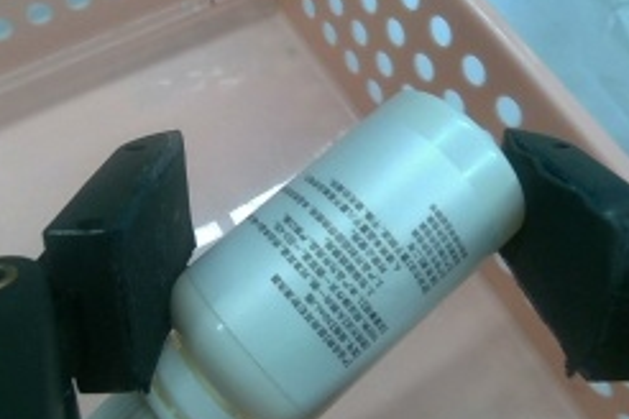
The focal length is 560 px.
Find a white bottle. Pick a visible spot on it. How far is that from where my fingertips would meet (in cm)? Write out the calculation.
Where the fingertips would meet: pixel (339, 183), depth ≈ 10.8 cm
White bottle: pixel (328, 274), depth ≈ 7.0 cm
Forward = object depth − fingertip depth = 7.0 − 10.8 = -3.8 cm
Right of the fingertips ≈ -0.3 cm
Down from the fingertips ≈ 1.3 cm
Total distance = √(forward² + right² + down²) = √((-3.8)² + (-0.3)² + 1.3²) = 4.0 cm
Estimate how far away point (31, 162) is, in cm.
20.3
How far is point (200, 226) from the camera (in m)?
0.199
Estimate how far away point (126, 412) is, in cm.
8.3
